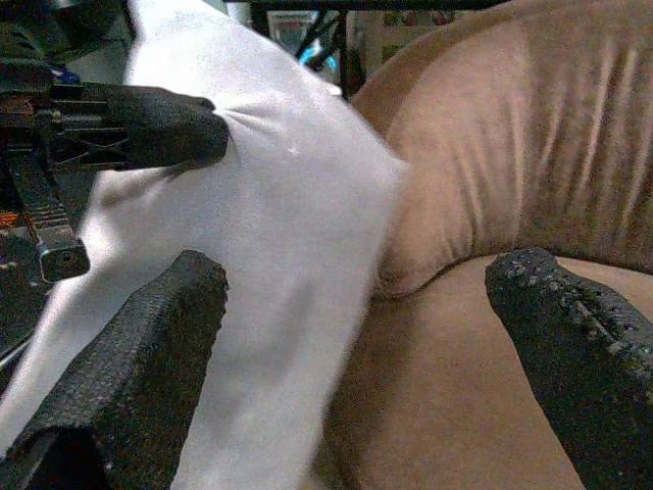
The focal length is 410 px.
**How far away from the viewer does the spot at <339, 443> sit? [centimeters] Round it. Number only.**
50

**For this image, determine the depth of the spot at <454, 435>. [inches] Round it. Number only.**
18

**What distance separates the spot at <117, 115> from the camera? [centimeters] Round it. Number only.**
15

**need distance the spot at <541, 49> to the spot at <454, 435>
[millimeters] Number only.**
529

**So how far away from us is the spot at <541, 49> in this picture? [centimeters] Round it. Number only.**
58

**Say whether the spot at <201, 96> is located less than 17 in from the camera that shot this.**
yes

